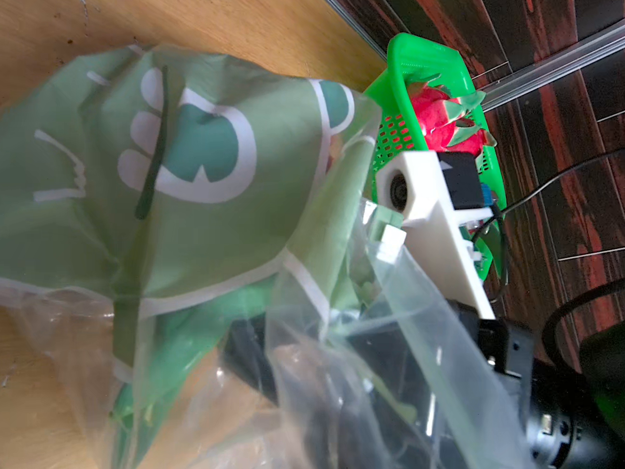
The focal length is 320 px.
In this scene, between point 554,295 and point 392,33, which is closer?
point 392,33

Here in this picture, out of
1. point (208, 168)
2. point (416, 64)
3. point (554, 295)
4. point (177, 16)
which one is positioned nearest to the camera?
point (208, 168)

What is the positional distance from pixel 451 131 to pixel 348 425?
1.348 feet

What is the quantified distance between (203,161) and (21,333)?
0.351ft

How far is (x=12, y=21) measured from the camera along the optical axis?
6.76 inches

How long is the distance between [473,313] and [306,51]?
0.337 m

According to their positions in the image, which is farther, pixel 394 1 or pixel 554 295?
pixel 554 295

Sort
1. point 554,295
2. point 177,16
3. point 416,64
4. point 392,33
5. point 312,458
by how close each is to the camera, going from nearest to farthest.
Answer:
point 312,458 → point 177,16 → point 416,64 → point 392,33 → point 554,295

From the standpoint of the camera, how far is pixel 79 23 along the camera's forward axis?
0.641 feet

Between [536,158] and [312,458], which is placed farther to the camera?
[536,158]

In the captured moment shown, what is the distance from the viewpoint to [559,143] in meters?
0.621

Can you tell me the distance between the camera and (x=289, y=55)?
0.344 metres

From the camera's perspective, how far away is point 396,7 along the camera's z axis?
0.498m

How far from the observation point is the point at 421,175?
14.5 centimetres

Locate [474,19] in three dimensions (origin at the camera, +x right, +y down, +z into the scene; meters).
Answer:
(0.269, -0.332, 0.528)

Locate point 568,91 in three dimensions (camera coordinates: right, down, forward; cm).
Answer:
(50.9, -26.5, 62.1)

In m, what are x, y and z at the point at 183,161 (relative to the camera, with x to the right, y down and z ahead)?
(-0.055, -0.029, 0.143)

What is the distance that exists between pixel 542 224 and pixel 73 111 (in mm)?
740

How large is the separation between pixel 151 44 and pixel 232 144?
13.4cm

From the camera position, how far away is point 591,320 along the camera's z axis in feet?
1.837

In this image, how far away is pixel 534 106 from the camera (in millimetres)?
658

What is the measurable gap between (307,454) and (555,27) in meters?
0.761

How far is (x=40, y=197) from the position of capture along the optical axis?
0.490 feet
